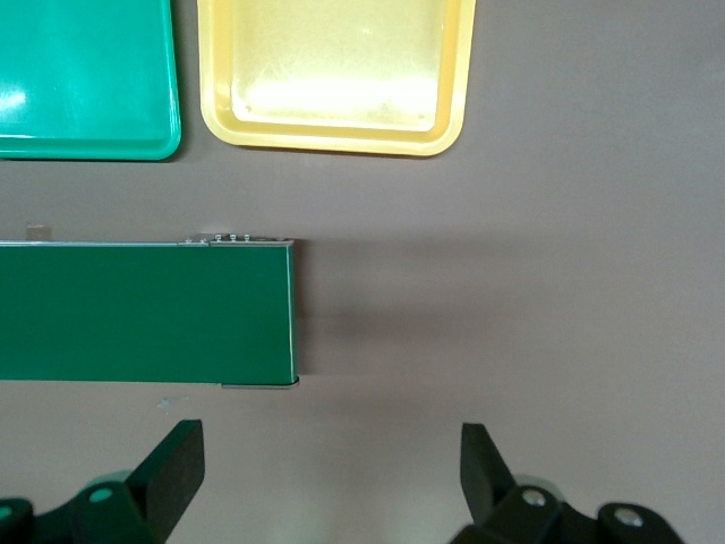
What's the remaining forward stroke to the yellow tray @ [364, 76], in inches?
12.6 inches
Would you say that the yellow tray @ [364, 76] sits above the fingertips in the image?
yes
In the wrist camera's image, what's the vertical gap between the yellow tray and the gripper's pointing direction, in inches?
9.1 inches up
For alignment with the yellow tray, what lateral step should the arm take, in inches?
0.5 inches to the right
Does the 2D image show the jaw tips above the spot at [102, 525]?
yes
